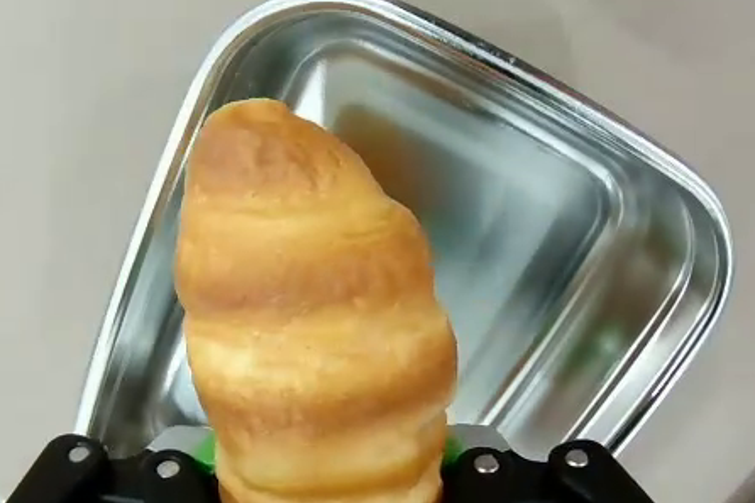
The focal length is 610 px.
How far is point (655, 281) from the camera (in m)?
0.175
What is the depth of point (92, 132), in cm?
18.1
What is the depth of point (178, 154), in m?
0.118
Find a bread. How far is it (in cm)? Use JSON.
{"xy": [322, 346], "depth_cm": 8.9}
